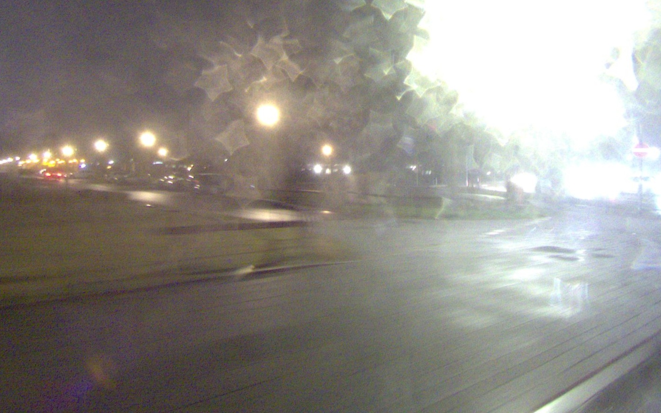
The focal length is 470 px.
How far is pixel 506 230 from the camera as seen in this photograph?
1169cm

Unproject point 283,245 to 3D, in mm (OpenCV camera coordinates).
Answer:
(-855, 663, 8441)

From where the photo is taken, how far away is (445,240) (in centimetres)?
991

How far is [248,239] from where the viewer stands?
9138mm

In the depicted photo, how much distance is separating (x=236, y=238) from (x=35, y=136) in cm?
3295

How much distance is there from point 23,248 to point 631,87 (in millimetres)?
20890

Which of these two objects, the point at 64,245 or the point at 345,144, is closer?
the point at 64,245

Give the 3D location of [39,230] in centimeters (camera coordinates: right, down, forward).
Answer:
(-621, 48, 995)

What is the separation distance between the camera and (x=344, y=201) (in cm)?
2227

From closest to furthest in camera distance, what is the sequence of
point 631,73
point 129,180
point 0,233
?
point 0,233, point 631,73, point 129,180

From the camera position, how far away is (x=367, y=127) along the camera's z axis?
130 ft

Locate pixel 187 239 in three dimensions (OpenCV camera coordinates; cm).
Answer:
(-268, 60, 878)

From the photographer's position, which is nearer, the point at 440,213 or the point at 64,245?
the point at 64,245

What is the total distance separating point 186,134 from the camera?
64.7 m

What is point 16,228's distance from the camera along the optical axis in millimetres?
10254

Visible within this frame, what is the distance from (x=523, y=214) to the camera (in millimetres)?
16010

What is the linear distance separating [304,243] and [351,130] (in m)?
31.5

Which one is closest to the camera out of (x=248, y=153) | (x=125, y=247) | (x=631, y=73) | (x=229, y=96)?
(x=125, y=247)

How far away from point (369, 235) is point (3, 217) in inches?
395

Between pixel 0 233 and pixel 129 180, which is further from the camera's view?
pixel 129 180

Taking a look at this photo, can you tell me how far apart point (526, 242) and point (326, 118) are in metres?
30.9

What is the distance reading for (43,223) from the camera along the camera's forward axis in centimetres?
1159

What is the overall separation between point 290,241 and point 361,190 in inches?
511
